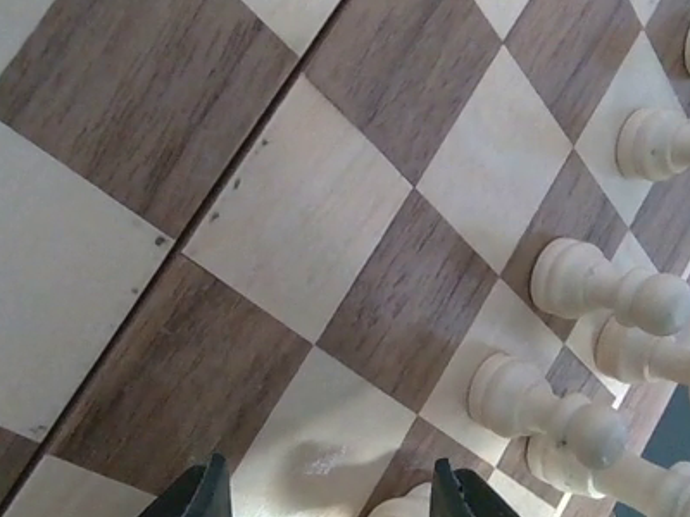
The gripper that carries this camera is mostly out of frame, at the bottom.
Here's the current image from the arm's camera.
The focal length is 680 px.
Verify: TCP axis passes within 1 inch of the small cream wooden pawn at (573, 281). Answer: No
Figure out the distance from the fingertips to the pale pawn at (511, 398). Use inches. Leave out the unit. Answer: 1.8
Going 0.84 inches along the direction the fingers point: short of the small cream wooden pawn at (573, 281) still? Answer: Yes
